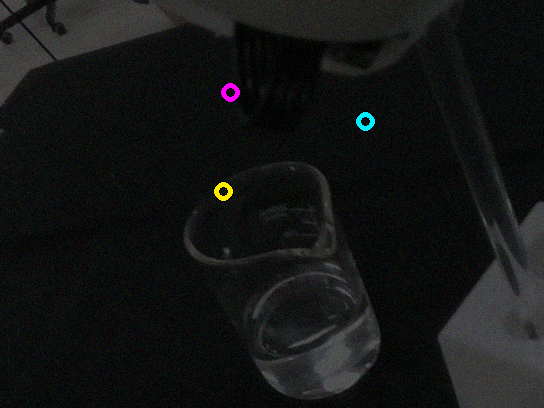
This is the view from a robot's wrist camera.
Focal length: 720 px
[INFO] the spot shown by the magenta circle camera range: 62.6 centimetres.
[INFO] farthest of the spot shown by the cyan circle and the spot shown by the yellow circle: The spot shown by the cyan circle.
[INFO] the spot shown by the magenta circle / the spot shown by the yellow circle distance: 30.5 centimetres.
